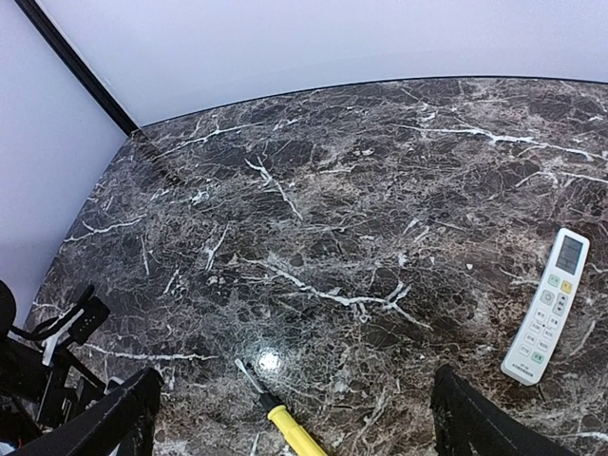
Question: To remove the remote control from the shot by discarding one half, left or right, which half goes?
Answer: right

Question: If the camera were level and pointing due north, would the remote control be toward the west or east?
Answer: east

